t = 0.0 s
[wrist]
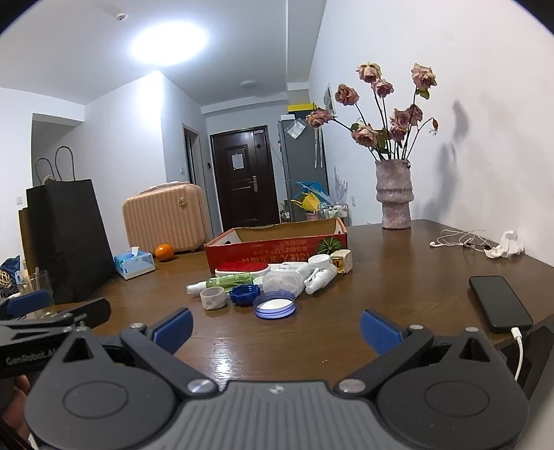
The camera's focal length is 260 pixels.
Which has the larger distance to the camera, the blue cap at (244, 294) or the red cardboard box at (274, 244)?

the red cardboard box

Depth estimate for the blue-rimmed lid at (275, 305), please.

approx. 0.40 m

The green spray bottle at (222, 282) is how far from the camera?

approx. 0.48 m

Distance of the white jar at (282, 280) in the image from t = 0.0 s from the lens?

approx. 0.43 m

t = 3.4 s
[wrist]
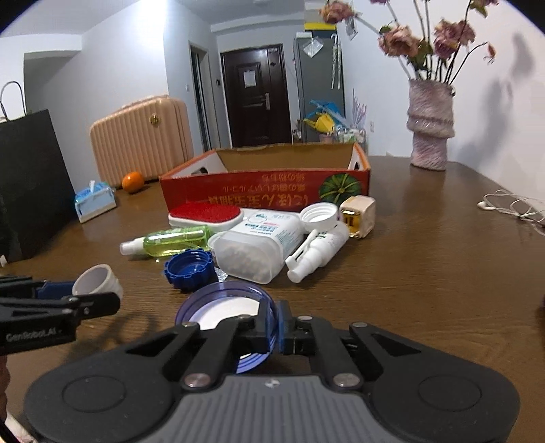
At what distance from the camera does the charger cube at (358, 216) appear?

approx. 0.29 m

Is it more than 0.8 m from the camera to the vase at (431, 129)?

no

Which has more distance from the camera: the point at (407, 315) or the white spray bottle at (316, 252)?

the white spray bottle at (316, 252)

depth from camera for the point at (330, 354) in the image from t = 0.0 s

approx. 0.28 m

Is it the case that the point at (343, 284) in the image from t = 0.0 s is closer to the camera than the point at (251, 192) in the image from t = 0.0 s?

yes

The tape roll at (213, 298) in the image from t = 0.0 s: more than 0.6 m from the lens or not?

no

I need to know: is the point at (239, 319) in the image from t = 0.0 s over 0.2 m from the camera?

yes

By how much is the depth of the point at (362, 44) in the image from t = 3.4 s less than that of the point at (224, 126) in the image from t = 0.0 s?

3.31 m

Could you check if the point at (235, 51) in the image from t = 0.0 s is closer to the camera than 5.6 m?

yes

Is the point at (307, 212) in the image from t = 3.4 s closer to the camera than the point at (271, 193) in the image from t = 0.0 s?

yes

